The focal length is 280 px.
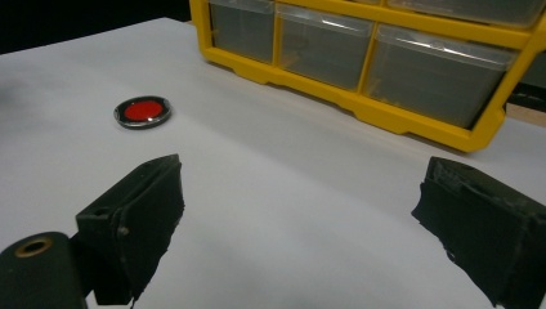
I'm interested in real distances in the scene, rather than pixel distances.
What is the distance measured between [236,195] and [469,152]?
24.8 cm

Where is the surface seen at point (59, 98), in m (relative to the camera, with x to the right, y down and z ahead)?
(-0.266, -0.069, 0.347)

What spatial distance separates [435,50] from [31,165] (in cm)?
38.4

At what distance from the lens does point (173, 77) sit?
40.1 centimetres

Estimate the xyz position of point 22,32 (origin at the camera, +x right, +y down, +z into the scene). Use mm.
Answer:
(-547, -265, 609)

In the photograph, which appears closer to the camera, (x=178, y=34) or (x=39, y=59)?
(x=39, y=59)

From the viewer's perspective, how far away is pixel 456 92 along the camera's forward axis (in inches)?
10.61

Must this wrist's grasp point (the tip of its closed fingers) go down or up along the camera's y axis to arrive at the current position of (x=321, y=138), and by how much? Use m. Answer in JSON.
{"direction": "up", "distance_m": 0.023}

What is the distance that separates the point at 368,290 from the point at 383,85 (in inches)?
8.51

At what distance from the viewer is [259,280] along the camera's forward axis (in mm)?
184

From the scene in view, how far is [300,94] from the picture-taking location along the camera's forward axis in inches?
14.87

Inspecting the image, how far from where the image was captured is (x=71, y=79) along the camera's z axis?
388mm

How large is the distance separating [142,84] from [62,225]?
0.762ft

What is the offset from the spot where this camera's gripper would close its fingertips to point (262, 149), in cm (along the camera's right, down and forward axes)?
(-2.0, -1.1, 17.4)

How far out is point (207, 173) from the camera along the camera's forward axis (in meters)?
0.257

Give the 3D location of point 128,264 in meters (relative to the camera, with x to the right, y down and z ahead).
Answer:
(-0.033, 0.026, 0.064)

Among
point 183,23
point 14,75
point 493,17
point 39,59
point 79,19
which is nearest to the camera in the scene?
point 493,17

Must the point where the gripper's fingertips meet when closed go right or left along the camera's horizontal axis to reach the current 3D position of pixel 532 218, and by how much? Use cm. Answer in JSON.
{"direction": "right", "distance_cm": 4.7}

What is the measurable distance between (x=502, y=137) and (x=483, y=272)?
330 mm

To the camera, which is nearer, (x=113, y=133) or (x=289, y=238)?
(x=289, y=238)

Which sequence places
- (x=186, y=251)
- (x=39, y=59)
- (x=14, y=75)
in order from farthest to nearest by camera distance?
(x=39, y=59), (x=14, y=75), (x=186, y=251)

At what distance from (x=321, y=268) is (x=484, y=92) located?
0.221 metres

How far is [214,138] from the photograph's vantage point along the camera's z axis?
0.973 ft

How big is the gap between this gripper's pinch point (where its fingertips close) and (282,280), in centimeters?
10.5

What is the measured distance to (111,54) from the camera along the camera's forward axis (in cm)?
46.1

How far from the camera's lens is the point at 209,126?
312mm
